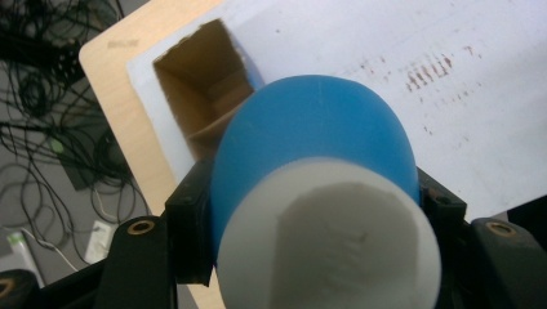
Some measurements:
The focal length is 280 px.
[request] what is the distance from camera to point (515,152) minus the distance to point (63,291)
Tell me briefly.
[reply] 0.348 m farther.
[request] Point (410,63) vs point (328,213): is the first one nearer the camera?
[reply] No
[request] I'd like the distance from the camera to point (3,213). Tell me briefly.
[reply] Close to 1.405 m.
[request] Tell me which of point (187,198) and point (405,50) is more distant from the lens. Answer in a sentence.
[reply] Point (405,50) is deeper.
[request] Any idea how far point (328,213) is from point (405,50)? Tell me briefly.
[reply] 0.452 m
